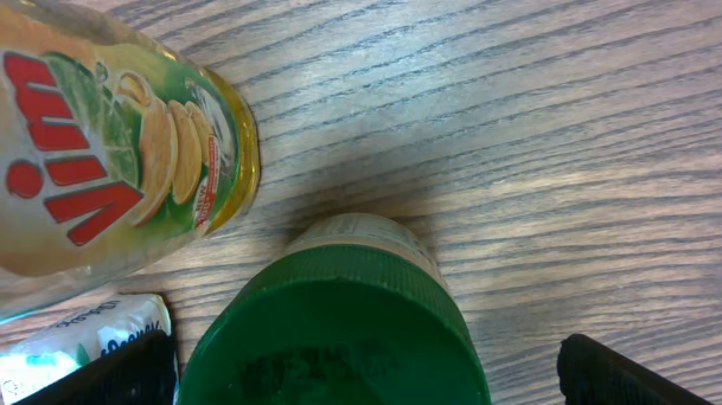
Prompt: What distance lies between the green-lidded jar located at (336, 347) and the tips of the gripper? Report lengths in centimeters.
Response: 2.2

